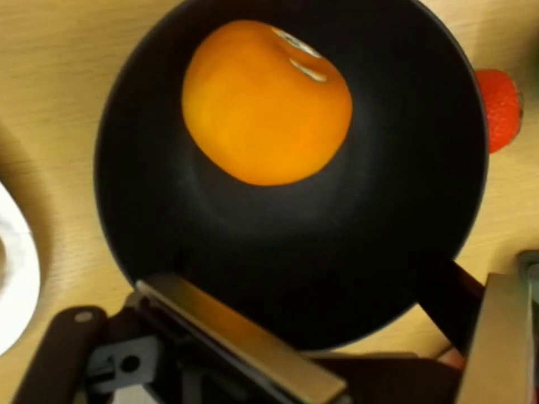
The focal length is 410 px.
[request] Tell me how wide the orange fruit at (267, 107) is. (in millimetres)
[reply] Somewhere near 78 millimetres.
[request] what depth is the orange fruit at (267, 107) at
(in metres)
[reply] 0.174 metres or so.
